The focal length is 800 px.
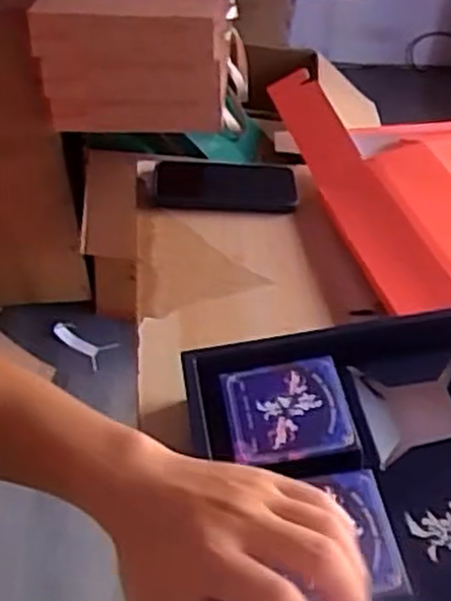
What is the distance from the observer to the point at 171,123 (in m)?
1.354

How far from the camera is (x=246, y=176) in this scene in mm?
865

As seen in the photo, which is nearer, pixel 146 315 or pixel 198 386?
pixel 198 386

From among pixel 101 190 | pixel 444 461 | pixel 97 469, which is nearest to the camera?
pixel 97 469

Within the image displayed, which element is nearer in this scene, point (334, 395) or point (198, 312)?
point (334, 395)

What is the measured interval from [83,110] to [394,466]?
981mm

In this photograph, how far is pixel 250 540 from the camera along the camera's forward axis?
1.321ft

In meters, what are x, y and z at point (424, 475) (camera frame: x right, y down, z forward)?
(0.132, 0.116, 0.542)

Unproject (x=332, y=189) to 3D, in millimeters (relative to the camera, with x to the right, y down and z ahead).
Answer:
(114, -119, 853)

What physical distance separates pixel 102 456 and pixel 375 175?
49.0 cm

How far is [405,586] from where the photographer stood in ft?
1.547

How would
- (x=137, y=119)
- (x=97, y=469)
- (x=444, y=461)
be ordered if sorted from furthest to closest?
(x=137, y=119), (x=444, y=461), (x=97, y=469)

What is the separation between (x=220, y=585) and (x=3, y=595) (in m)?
1.011

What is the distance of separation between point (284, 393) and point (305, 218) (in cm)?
31.4

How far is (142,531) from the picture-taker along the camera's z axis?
1.416 feet

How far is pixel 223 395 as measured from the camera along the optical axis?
57.7 centimetres

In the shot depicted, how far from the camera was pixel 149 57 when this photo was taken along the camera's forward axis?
1250 millimetres

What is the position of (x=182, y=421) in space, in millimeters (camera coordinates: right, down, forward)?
(-34, 95, 633)

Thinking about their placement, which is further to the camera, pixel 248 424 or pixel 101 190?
pixel 101 190

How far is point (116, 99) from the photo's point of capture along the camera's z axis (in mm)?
1323

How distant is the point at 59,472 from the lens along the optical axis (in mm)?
493

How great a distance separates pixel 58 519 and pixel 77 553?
0.071 metres

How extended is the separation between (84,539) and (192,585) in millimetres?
1016
